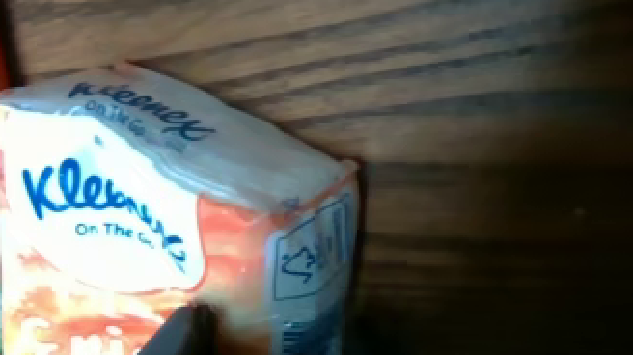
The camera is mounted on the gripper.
Query: Camera distance of the point at (475,191)? Report lengths in inches. Answer in JSON.
Result: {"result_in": 3.4}
Query: Roughly how far is the point at (226,317) from the point at (373,153) in the actual scene? Report lengths in inches. Answer in JSON.
Result: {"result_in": 1.2}
Query: How far away from the viewer does the point at (373,153) sit? Report lengths in inches. Answer in JSON.
Result: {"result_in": 3.7}
